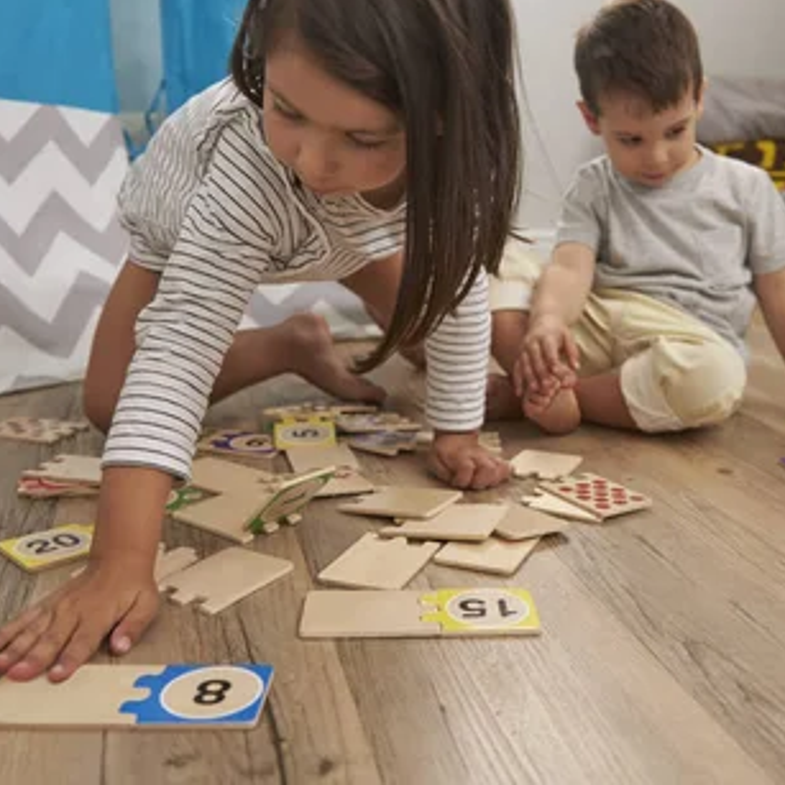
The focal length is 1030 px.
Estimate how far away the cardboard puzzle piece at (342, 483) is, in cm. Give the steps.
Opposite edges: (317, 491), (375, 486)
True size: about 4.9 cm
Size in the image = sqrt((375 - 317)^2 + (491 - 486)^2) = 58 px
Distance from the camera = focal length * true size / size in the image = 1030 * 4.9 / 58 = 87.0 cm
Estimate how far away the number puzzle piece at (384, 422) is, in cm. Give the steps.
Opposite edges: (336, 425), (420, 422)
True size: about 8.7 cm
Size in the image = sqrt((420 - 336)^2 + (425 - 422)^2) = 84 px
Distance from the camera = focal length * true size / size in the image = 1030 * 8.7 / 84 = 106.7 cm
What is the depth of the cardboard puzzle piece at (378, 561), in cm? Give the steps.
Opposite edges: (318, 579), (439, 545)
True size: about 8.6 cm
Size in the image = sqrt((439 - 318)^2 + (579 - 545)^2) = 126 px
Distance from the camera = focal length * true size / size in the image = 1030 * 8.6 / 126 = 70.3 cm
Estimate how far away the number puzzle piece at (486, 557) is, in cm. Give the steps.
Opposite edges: (434, 554), (529, 557)
True size: about 6.6 cm
Size in the image = sqrt((529 - 434)^2 + (557 - 554)^2) = 95 px
Distance from the camera = focal length * true size / size in the image = 1030 * 6.6 / 95 = 71.6 cm
